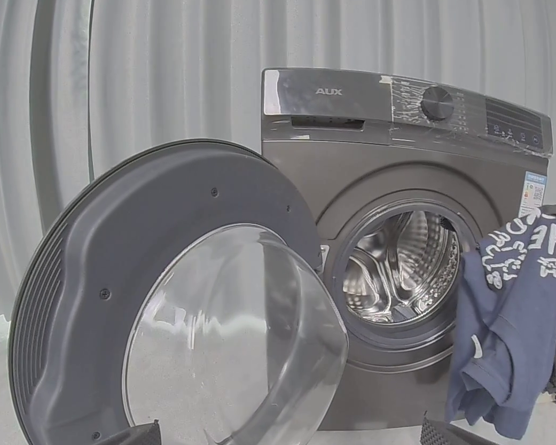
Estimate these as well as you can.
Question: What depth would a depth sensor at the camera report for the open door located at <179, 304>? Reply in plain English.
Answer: Roughly 21.1 cm from the viewpoint.

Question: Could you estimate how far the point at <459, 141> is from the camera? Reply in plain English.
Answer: About 45.1 cm from the camera.

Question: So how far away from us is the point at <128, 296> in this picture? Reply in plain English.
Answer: The depth is 19.2 cm.

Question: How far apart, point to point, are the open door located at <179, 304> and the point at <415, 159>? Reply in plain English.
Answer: About 44.9 cm.

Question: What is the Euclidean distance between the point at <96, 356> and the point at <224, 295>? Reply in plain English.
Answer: Roughly 11.6 cm in a straight line.

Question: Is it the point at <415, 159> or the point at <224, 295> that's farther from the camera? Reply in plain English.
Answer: The point at <415, 159> is further away.

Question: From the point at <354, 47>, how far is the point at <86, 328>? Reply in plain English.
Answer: Looks like 114.8 cm.

